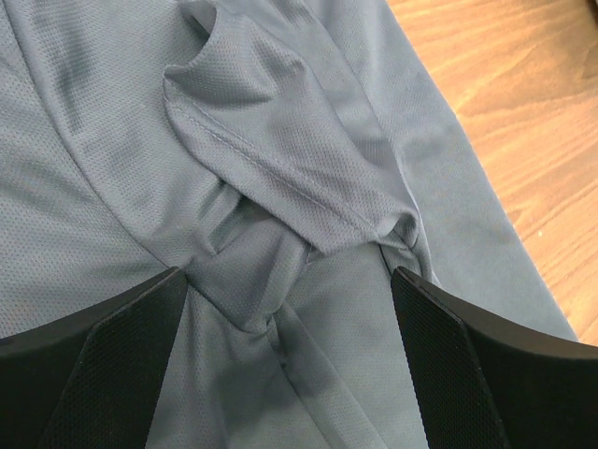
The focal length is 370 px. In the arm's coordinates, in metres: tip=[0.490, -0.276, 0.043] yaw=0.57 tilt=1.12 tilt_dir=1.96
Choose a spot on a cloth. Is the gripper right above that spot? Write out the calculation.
Cloth: pixel (268, 147)
Where the gripper would land: (277, 277)
Error right in the picture ≈ -0.007 m
Error up in the picture ≈ 0.057 m
Picture right, in the arm's axes = (cos(yaw), sin(yaw)) = (cos(0.57), sin(0.57)) = (0.842, 0.540)
Picture up, in the arm's axes = (-sin(yaw), cos(yaw)) = (-0.540, 0.842)
Move = error right × picture right + error up × picture up = -0.007 × (0.842, 0.540) + 0.057 × (-0.540, 0.842) = (-0.037, 0.044) m
Target = tip + move = (0.490, -0.276) + (-0.037, 0.044) = (0.453, -0.232) m
Distance to move = √((-0.037)² + 0.044²) = 0.057 m
Lined up (within 0.02 m)? 0.057 ≥ 0.02, so no
